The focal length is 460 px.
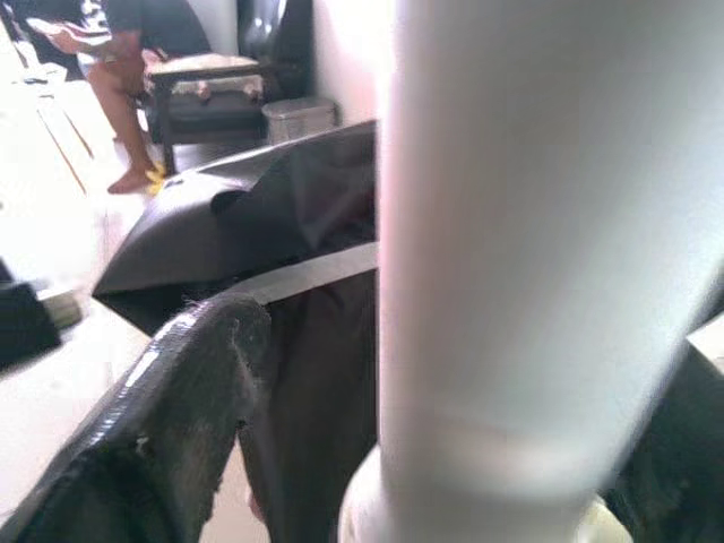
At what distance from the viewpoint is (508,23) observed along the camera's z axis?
54 mm

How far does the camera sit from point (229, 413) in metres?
0.079

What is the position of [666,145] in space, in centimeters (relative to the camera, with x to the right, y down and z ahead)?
(3.5, -1.3, 5.2)

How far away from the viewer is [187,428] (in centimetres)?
6.6

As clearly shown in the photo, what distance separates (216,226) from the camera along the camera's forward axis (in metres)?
0.257

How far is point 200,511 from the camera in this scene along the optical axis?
6.9 cm

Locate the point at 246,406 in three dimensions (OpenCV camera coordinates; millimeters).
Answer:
(-22, 28, 87)

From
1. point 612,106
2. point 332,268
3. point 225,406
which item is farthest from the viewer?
point 332,268

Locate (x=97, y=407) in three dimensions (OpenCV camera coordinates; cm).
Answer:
(-3.7, 2.1, 6.4)

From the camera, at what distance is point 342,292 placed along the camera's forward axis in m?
0.233

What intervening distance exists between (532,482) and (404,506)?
0.076 ft

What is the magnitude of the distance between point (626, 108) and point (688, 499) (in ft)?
0.168

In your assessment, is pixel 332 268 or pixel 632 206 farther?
pixel 332 268

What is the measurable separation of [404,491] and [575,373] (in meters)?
0.036

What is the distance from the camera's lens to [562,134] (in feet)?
0.178

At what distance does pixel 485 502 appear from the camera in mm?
69

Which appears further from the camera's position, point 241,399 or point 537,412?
point 241,399

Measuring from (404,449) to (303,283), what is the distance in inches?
6.47

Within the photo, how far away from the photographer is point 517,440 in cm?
6.3

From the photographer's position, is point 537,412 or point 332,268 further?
point 332,268

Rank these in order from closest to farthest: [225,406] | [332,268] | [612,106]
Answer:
[612,106] < [225,406] < [332,268]

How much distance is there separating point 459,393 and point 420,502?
0.98 inches

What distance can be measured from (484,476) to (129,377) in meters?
0.054
